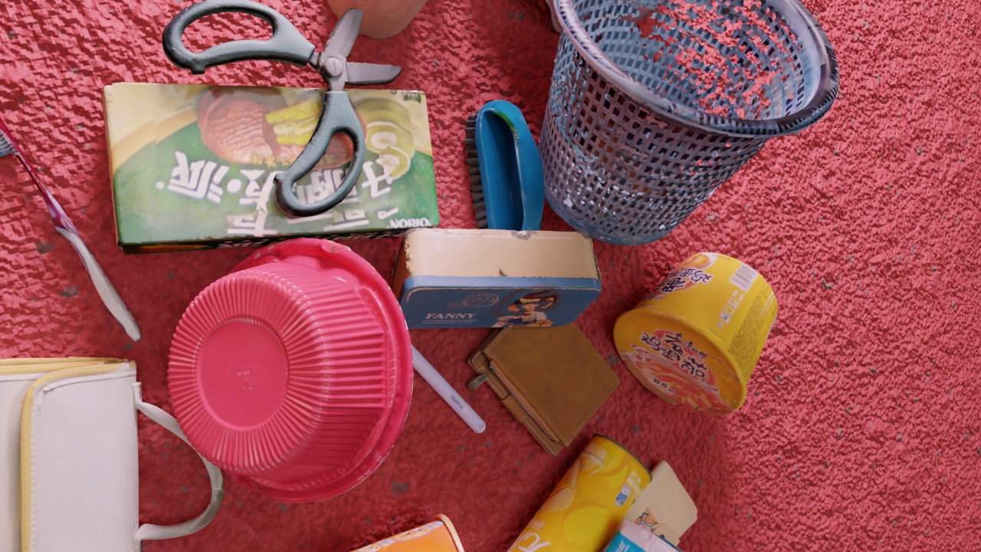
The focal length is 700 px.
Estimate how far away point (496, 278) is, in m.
0.568
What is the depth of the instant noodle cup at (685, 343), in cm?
69.3
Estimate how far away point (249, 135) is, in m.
0.518
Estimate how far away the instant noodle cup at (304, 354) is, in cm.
48.8
